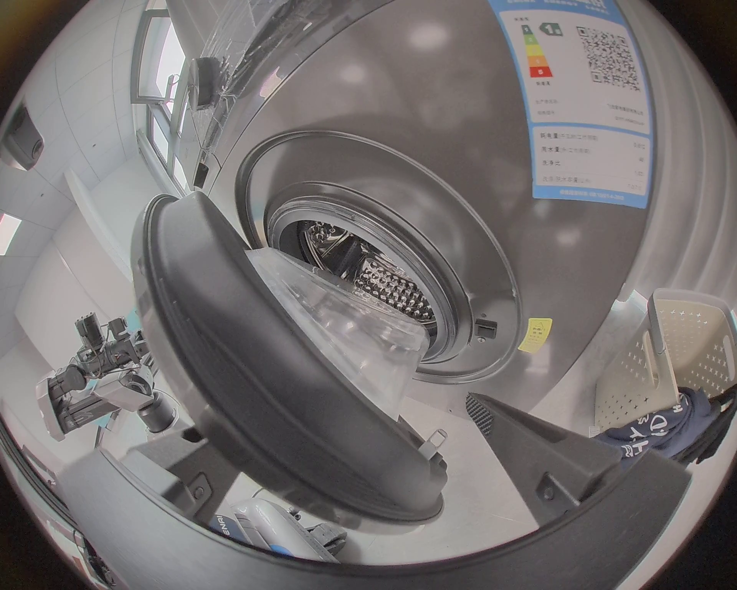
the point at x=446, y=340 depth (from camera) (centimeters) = 23.3
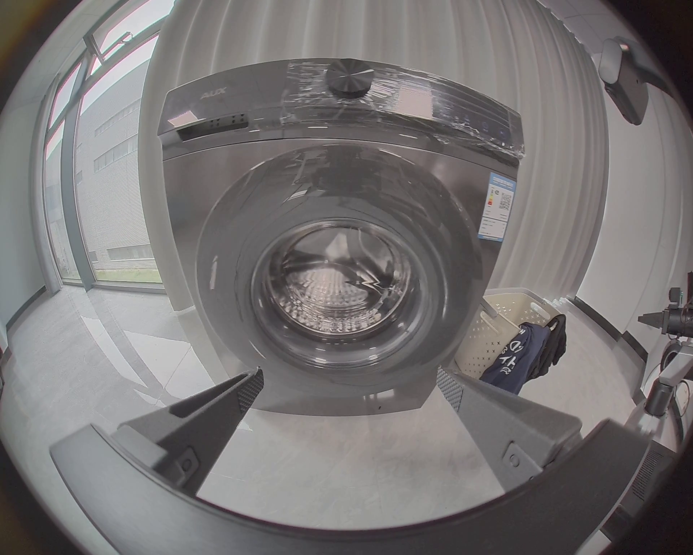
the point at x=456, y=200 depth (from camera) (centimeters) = 24.6
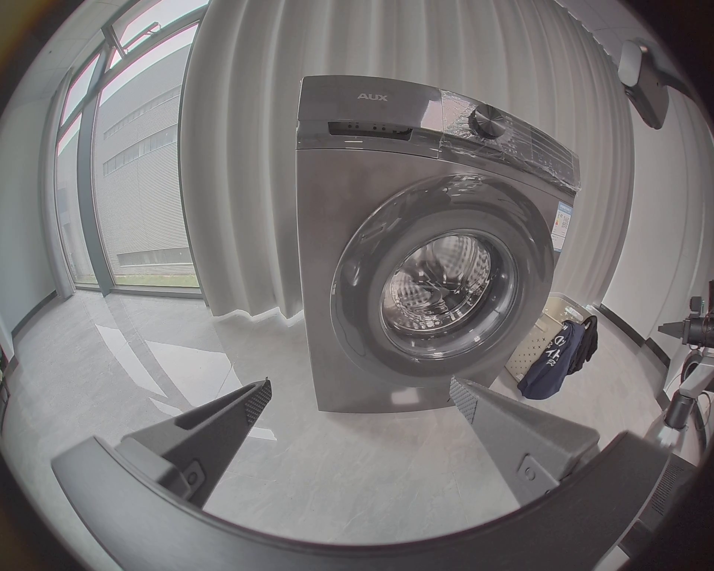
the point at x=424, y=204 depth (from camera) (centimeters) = 26.6
